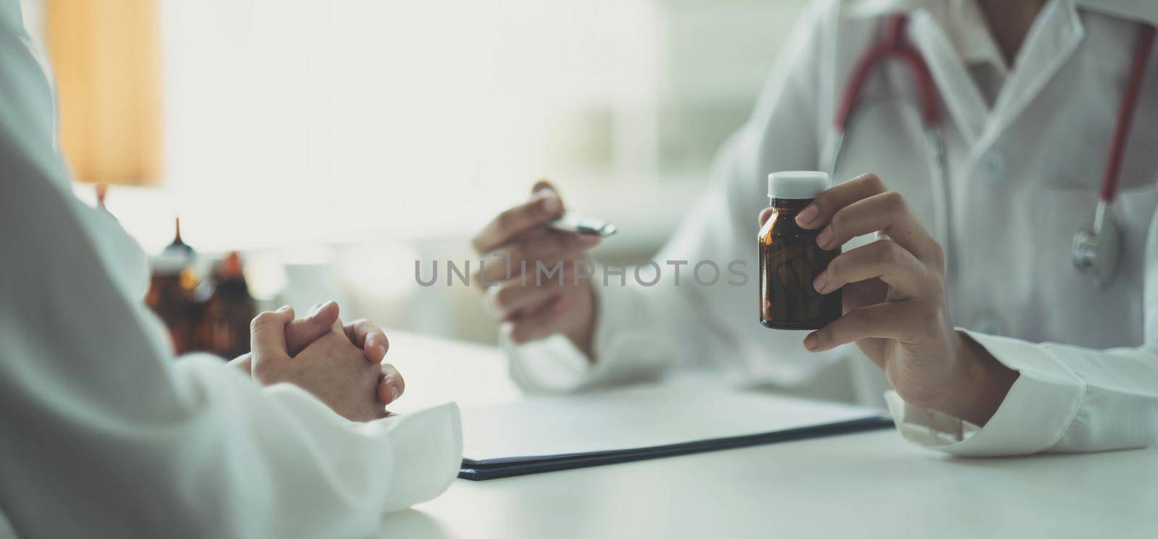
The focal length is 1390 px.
Q1. How far does the stethoscope chest piece extend at its longest?
A1. Approximately 5.5 centimetres.

Q2. The stethoscope chest piece or the amber pill bottle near (793, 258): which one is farther away from the camera?
A2. The stethoscope chest piece.

Q3. Tell me the width of the pen in the real world.
A3. Approximately 1.1 centimetres.

Q4. Determine the physical width of the amber pill bottle near (793, 258).
A4. Approximately 4.1 centimetres.

